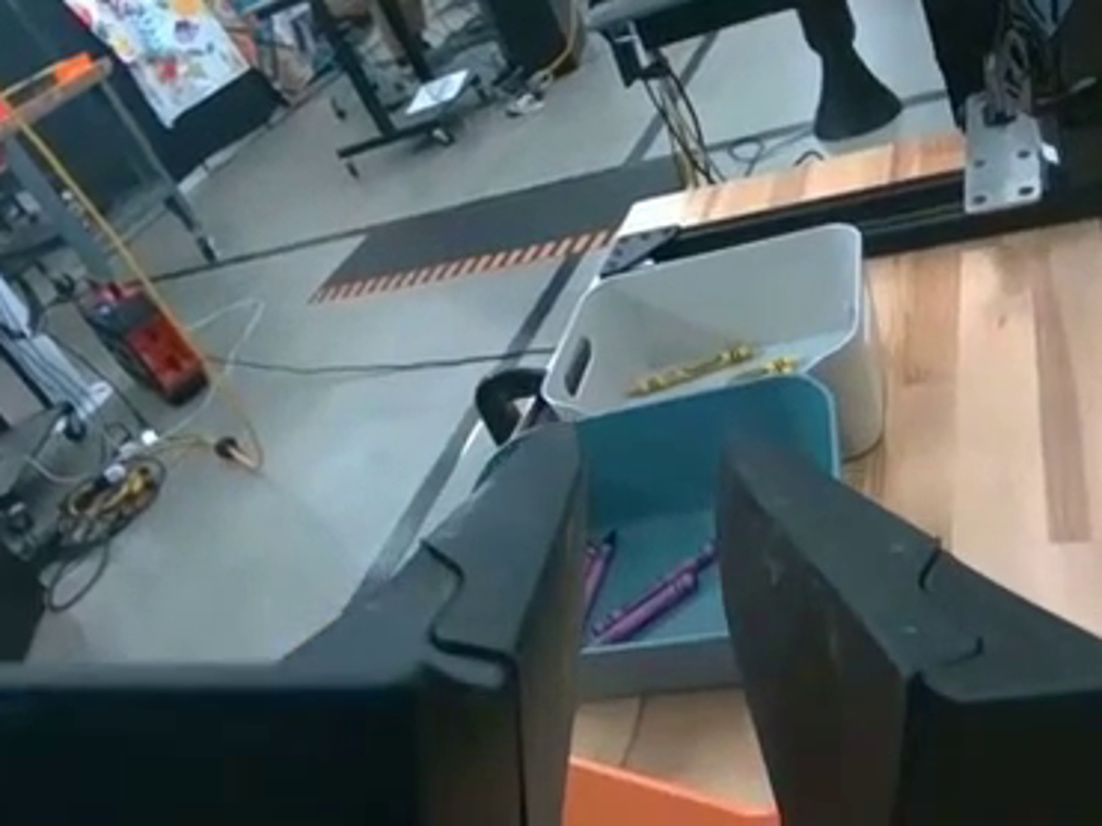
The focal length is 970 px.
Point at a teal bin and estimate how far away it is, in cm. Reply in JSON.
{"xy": [651, 444], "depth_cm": 54.4}
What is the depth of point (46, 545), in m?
2.713
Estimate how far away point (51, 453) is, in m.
3.195
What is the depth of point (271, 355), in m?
3.280
